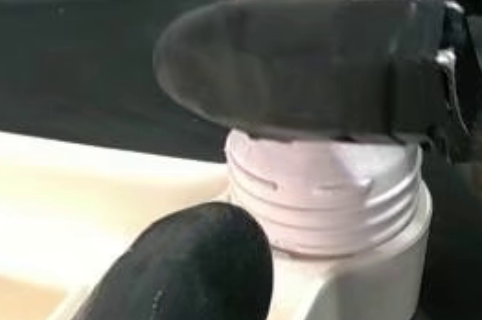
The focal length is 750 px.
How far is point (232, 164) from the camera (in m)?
0.196
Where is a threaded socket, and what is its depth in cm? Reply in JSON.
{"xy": [324, 216], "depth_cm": 18.8}
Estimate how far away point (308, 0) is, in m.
0.144
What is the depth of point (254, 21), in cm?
14.3
